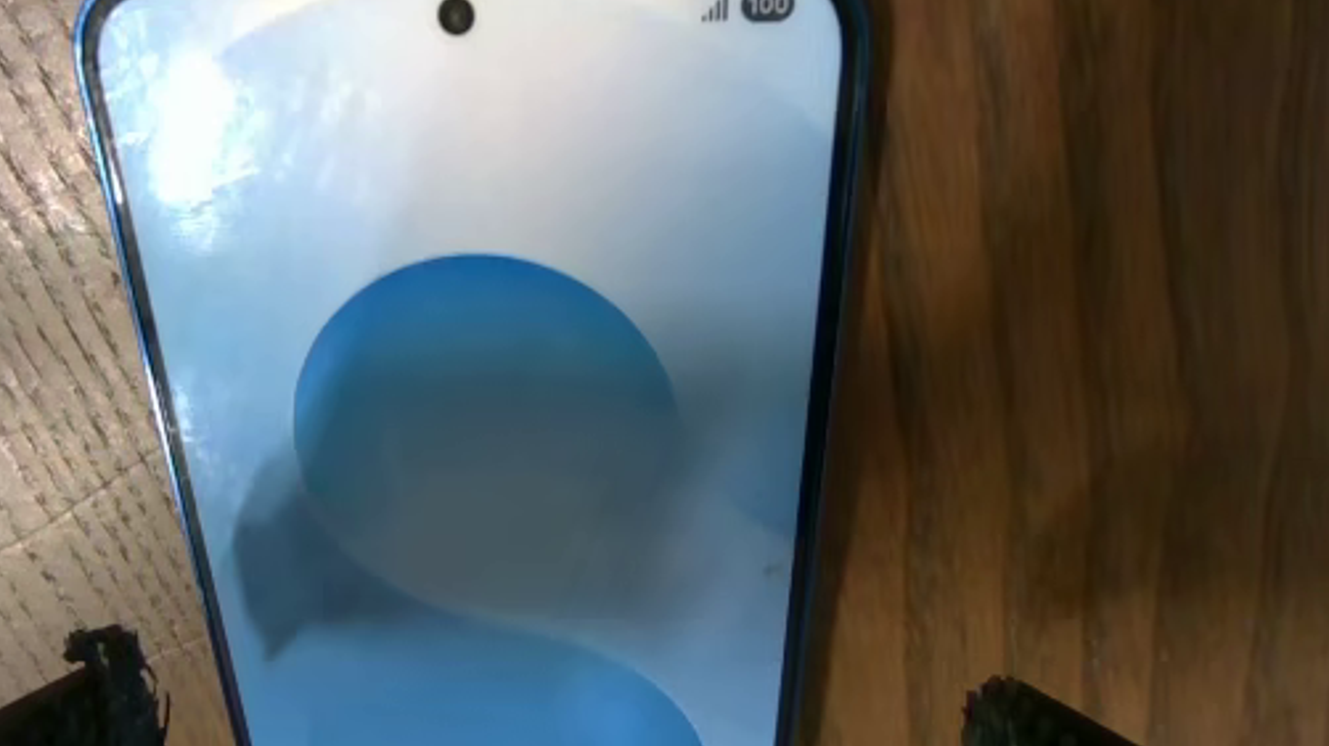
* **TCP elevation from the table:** 0.023 m.
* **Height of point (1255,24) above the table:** 0.000 m.
